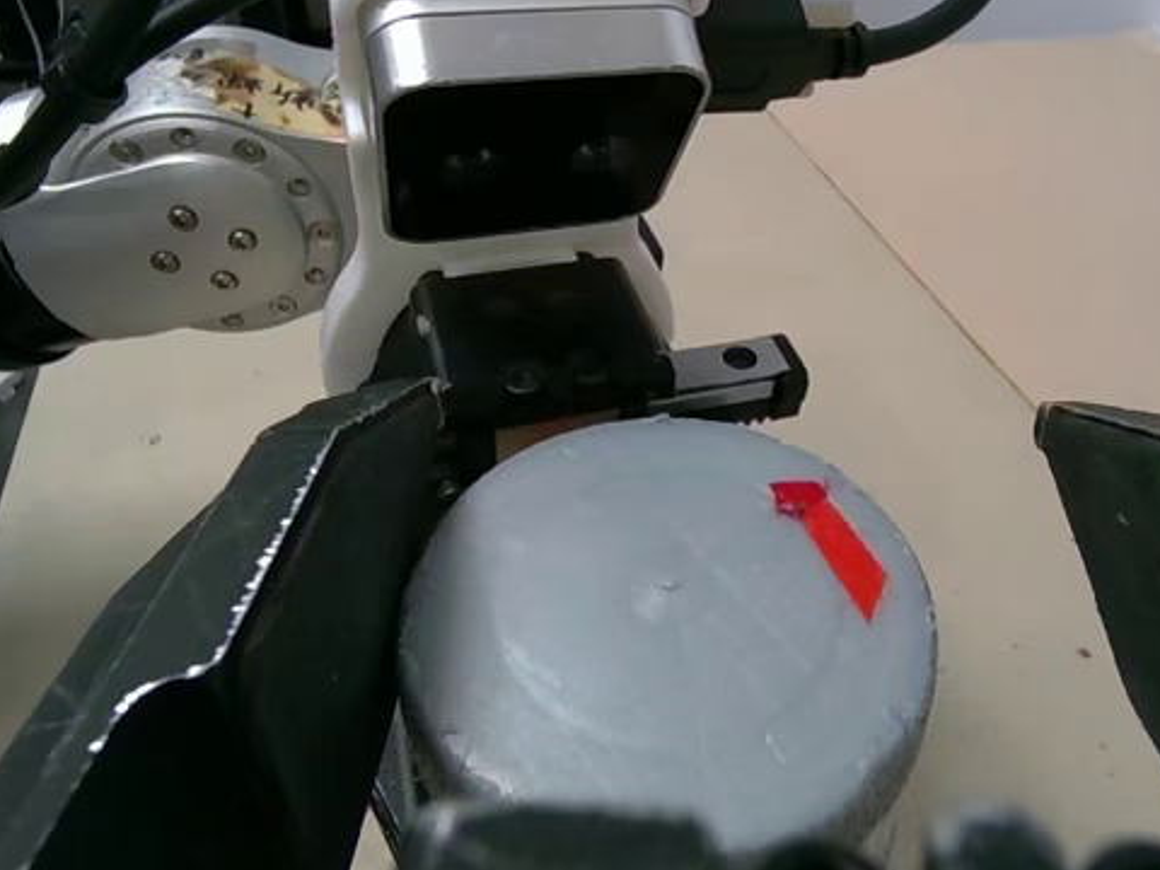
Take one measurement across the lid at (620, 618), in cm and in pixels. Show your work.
Actual size ~ 4.6 cm
Edge pixels: (412, 585), (935, 668)
Apparent size = sqrt((935 - 412)**2 + (668 - 585)**2) = 530 px
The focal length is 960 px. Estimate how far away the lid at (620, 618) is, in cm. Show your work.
Depth = focal length * actual size / apparent size = 960 * 4.6 / 530 = 8.3 cm
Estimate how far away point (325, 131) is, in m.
0.193
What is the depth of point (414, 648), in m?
0.081
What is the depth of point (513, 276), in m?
0.156
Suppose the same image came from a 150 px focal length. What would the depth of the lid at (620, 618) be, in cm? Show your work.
Depth = focal length * actual size / apparent size = 150 * 4.6 / 530 = 1.3 cm
